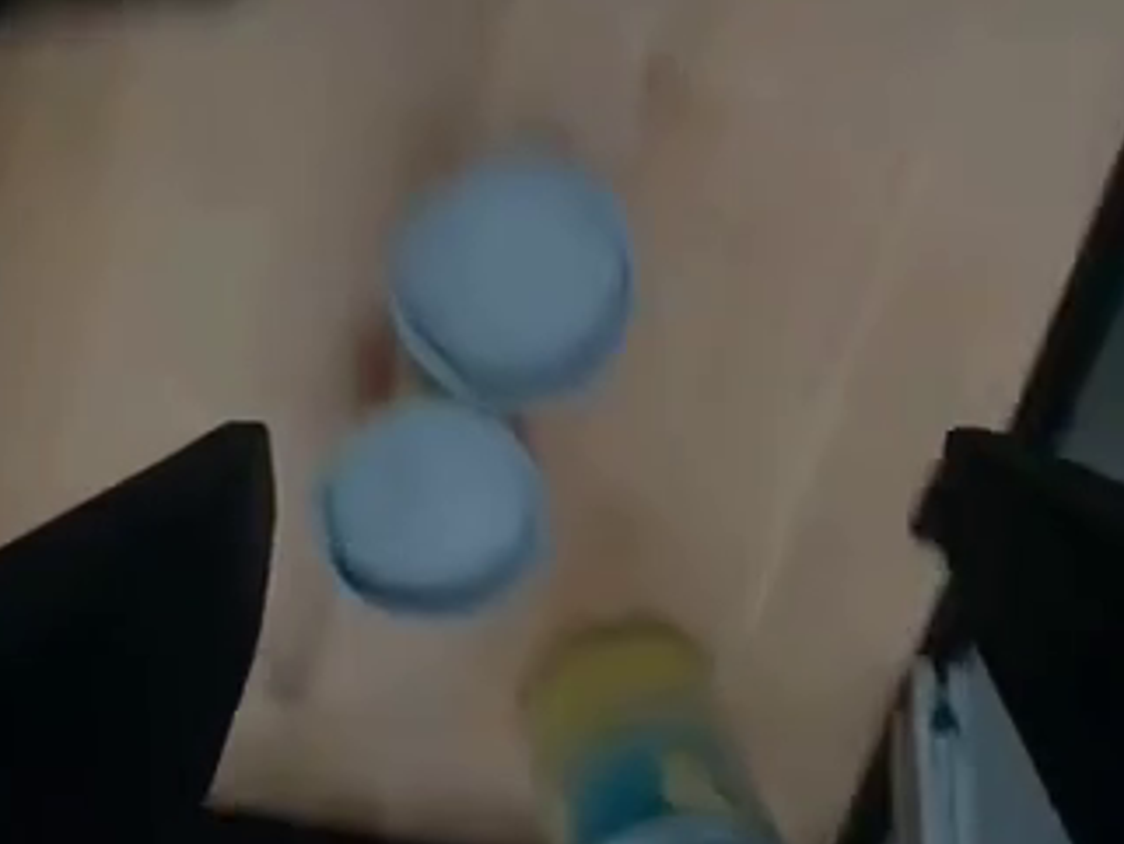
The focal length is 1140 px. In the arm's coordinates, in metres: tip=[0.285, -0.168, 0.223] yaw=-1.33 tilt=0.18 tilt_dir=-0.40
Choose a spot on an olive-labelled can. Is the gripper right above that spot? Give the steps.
Olive-labelled can: pixel (660, 821)
Spot straight below the gripper: (489, 219)
Offset right in the picture ≈ 0.037 m
Offset up in the picture ≈ -0.149 m
Picture right, in the arm's axes = (cos(yaw), sin(yaw)) = (cos(-1.33), sin(-1.33)) = (0.238, -0.971)
Picture up, in the arm's axes = (-sin(yaw), cos(yaw)) = (0.971, 0.238)
Move = offset right × picture right + offset up × picture up = 0.037 × (0.238, -0.971) + (-0.149) × (0.971, 0.238) = (-0.136, -0.071) m
Target = tip + move = (0.285, -0.168) + (-0.136, -0.071) = (0.149, -0.239) m
Distance to move = √((-0.136)² + (-0.071)²) = 0.153 m
Lined up (within 0.02 m)? 0.153 ≥ 0.02, so no
